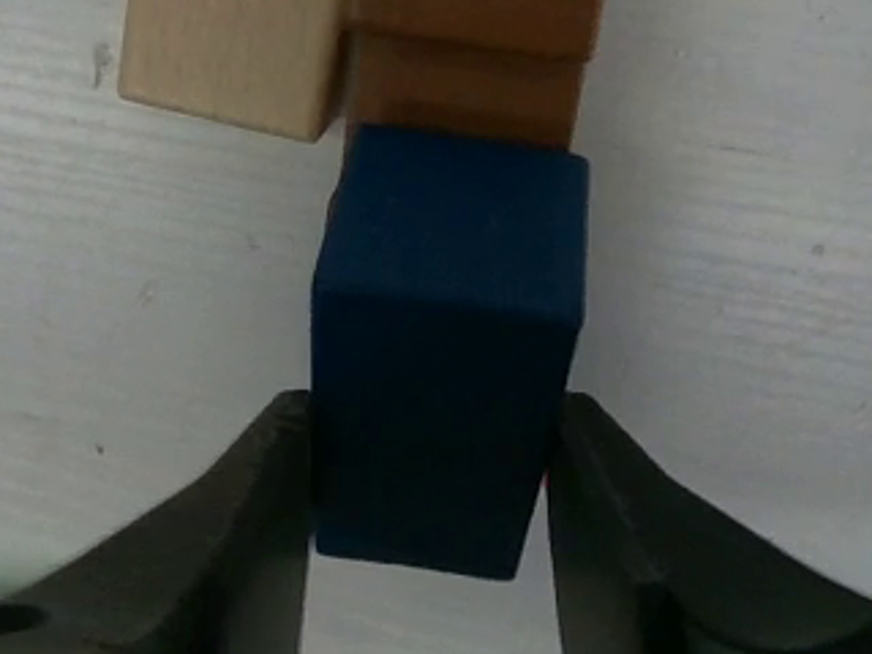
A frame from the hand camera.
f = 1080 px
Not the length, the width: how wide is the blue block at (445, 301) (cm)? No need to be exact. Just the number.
3

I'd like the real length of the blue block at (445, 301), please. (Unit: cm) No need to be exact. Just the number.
6

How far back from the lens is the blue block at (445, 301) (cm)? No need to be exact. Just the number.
12

